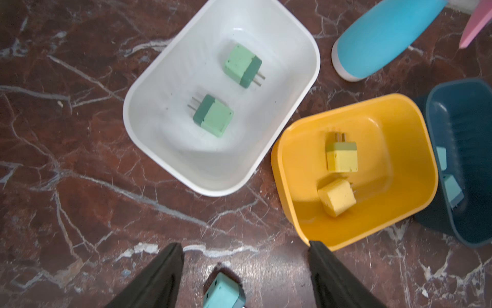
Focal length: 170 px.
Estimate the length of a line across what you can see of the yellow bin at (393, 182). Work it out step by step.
Actual size: about 16.3 cm
Edge pixels: (337, 108), (373, 232)
Apparent size = sqrt((373 - 337)^2 + (232 - 108)^2) = 129 px
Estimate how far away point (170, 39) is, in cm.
26.3
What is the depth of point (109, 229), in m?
0.231
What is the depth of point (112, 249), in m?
0.230
